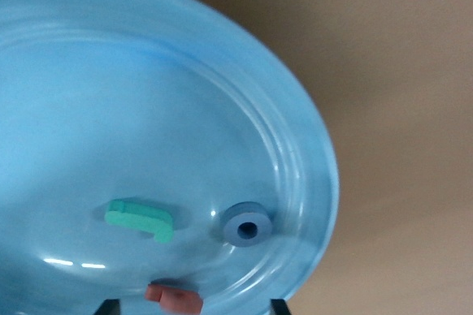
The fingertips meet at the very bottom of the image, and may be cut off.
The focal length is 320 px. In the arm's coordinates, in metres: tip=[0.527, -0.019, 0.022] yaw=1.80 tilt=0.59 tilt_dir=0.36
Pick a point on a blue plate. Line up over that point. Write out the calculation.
Blue plate: at (94, 99)
Where the gripper would land: (194, 292)
Error right in the picture: about -0.030 m
Error up in the picture: about 0.107 m
Picture right, in the arm's axes = (cos(yaw), sin(yaw)) = (cos(1.80), sin(1.80)) = (-0.227, 0.974)
Picture up, in the arm's axes = (-sin(yaw), cos(yaw)) = (-0.974, -0.227)
Move = error right * picture right + error up * picture up = -0.030 * (-0.227, 0.974) + 0.107 * (-0.974, -0.227) = (-0.097, -0.054) m
New position = tip + move = (0.527, -0.019) + (-0.097, -0.054) = (0.430, -0.073) m
Distance to move = sqrt((-0.097)^2 + (-0.054)^2) = 0.111 m
Lined up to begin with (within 0.02 m)? 0.111 >= 0.02, so no
